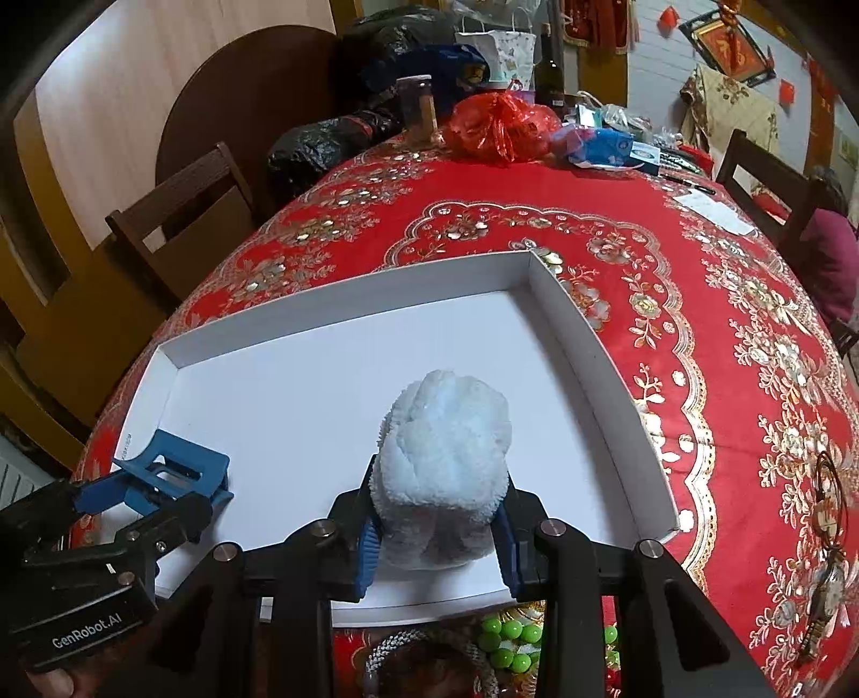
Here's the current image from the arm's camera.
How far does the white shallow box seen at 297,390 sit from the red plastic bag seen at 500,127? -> 21.1 inches
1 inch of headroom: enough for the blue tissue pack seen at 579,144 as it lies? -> no
